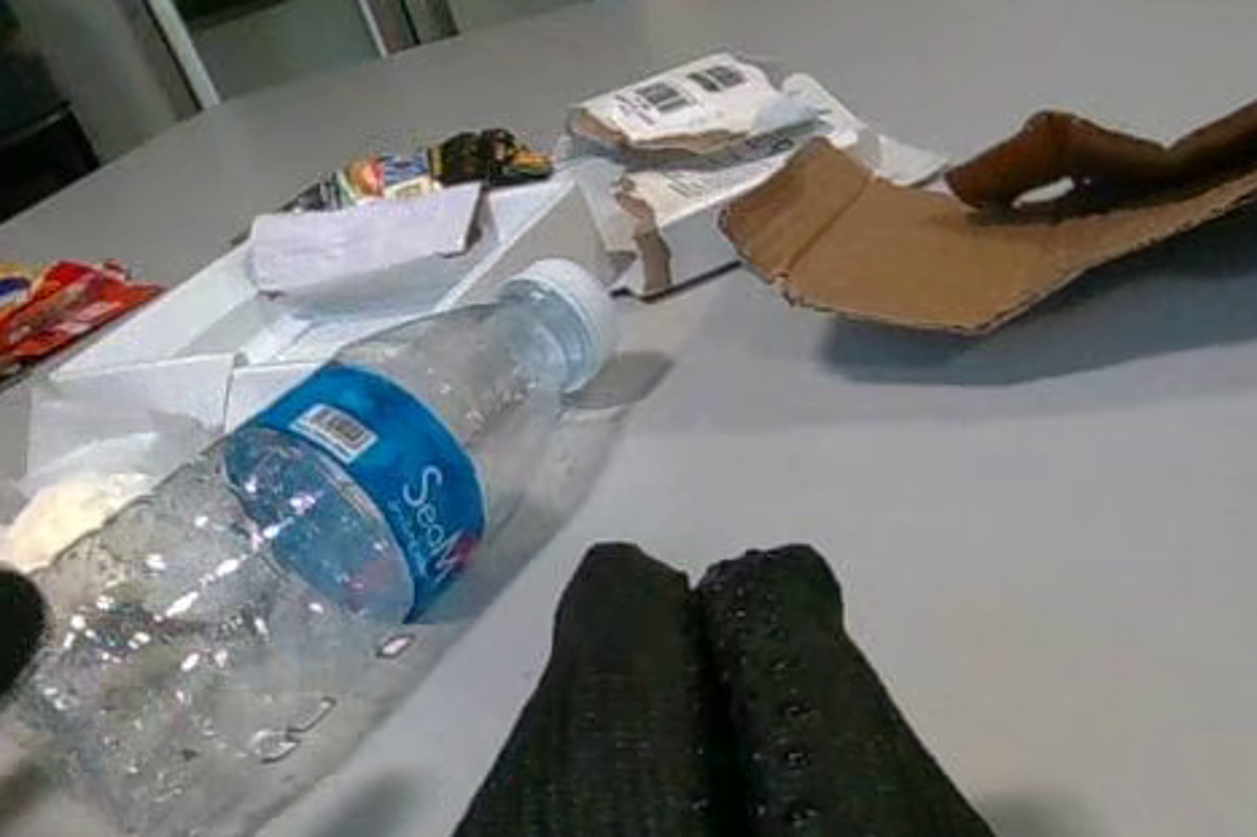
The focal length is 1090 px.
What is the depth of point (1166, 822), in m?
0.139
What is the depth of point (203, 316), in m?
0.375
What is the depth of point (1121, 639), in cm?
16.4
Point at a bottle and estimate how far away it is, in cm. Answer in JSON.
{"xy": [200, 684], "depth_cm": 18.5}
